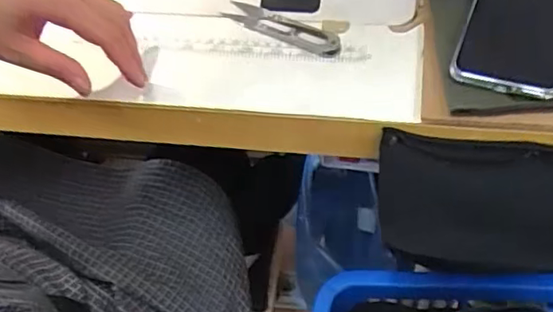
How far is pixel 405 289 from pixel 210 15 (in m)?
0.319

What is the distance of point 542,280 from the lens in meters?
0.530

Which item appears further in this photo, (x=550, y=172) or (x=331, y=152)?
(x=331, y=152)

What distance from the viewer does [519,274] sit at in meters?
0.536

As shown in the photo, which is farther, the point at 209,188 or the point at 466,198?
the point at 209,188

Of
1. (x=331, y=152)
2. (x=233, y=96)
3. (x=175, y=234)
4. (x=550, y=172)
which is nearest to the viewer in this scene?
(x=550, y=172)

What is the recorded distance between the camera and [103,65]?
532 mm

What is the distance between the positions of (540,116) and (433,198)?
0.099 meters

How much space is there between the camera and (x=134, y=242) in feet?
1.862

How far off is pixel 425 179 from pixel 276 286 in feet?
2.473

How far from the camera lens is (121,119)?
483 mm

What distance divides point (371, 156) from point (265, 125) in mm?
89

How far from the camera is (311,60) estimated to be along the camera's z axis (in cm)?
48.5

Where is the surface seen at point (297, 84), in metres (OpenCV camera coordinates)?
(0.019, -0.061, 0.490)

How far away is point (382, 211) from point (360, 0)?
199mm

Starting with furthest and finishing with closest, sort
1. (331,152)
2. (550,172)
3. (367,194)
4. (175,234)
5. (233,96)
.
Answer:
(367,194)
(175,234)
(233,96)
(331,152)
(550,172)

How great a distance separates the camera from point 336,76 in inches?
19.04

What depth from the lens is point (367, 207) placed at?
0.662m

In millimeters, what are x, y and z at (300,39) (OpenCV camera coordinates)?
(21, -99, 493)

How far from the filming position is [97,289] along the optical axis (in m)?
0.529

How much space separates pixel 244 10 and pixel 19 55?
20.1 cm

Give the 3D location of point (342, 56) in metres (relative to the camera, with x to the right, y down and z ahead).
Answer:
(0.056, -0.083, 0.482)
